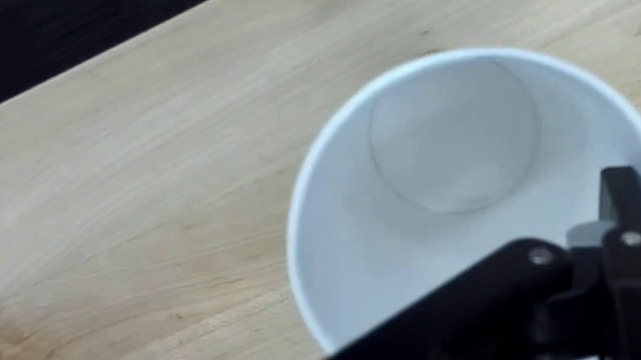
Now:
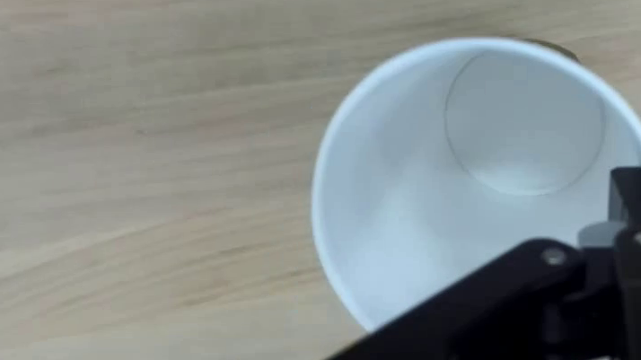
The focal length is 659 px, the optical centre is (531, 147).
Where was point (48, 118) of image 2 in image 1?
hidden
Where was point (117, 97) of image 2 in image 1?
hidden
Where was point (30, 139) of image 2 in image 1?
hidden
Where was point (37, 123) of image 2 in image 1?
hidden
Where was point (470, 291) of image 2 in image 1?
on the gripper
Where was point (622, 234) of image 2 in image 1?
on the gripper
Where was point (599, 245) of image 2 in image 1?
on the gripper
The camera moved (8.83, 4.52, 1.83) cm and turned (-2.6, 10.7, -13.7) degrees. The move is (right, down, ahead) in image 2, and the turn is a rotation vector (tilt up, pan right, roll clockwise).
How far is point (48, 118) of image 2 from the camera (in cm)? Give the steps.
Same point in image 1: hidden, so can't triangulate
Estimated depth ≈ 24.7 cm
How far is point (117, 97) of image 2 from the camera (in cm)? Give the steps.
Same point in image 1: hidden, so can't triangulate
Estimated depth ≈ 24.7 cm
